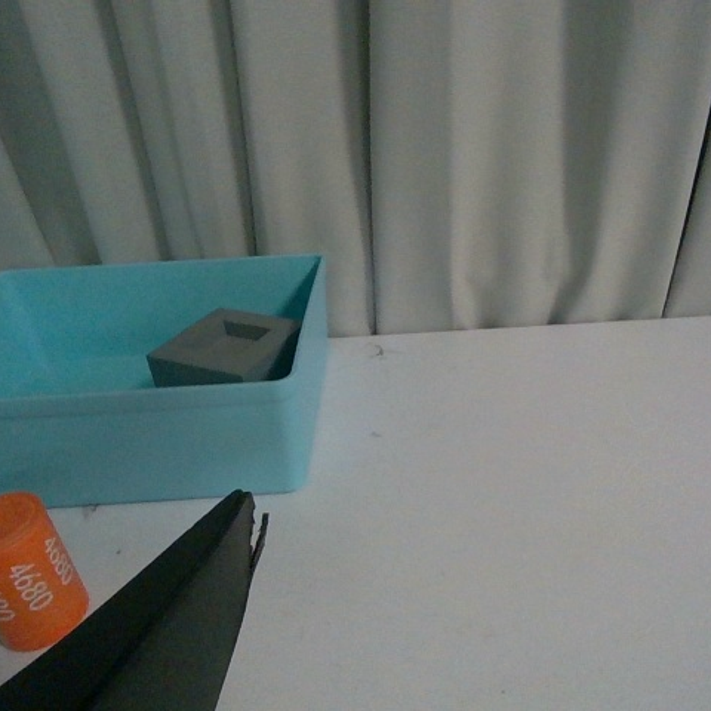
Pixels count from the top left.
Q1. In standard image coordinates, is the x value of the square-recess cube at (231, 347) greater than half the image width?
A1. No

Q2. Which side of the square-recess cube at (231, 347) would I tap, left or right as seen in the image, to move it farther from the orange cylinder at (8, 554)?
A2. Left

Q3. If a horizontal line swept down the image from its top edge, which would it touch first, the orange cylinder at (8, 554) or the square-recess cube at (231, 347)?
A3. The square-recess cube

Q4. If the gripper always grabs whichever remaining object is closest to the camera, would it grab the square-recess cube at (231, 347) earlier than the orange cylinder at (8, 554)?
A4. No

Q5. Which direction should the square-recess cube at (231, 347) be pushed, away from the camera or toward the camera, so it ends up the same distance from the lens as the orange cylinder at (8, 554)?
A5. Toward the camera

